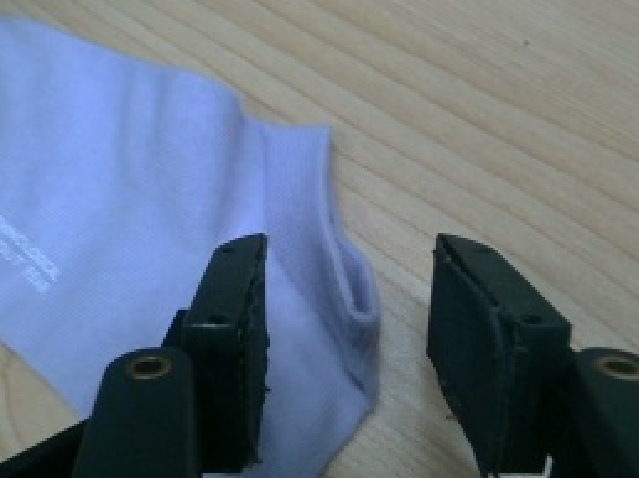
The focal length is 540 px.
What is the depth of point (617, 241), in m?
0.125
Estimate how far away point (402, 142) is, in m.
0.143
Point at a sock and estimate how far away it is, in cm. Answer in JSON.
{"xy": [50, 167], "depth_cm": 14.5}
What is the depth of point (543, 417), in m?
0.072
